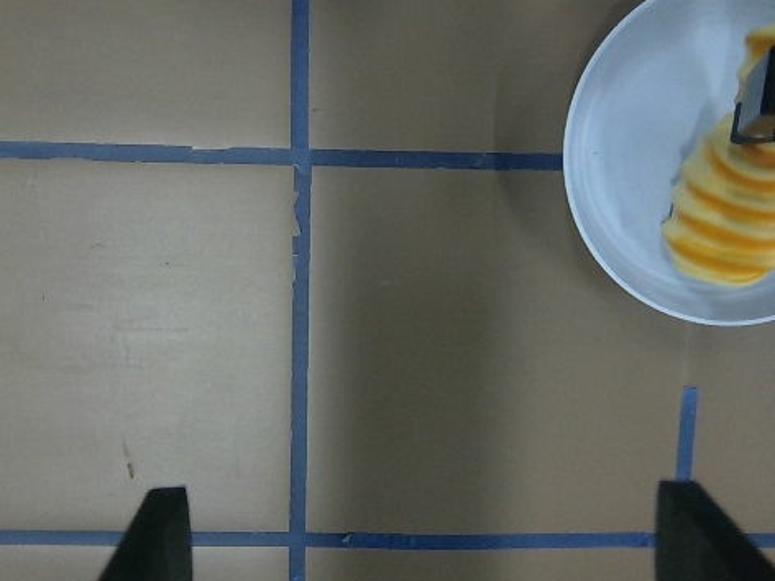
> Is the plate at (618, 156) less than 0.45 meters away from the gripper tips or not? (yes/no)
Yes.
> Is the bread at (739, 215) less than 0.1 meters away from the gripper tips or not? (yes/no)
No.
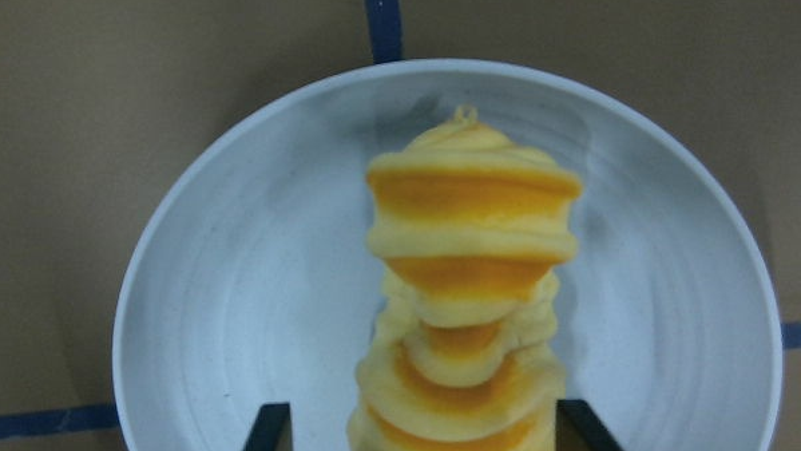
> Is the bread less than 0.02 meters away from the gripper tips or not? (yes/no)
No.
